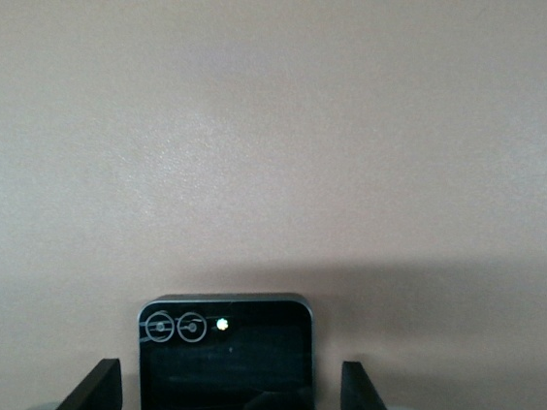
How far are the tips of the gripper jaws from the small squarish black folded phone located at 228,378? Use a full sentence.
The gap between the jaw tips and the small squarish black folded phone located at 228,378 is about 0.4 in.

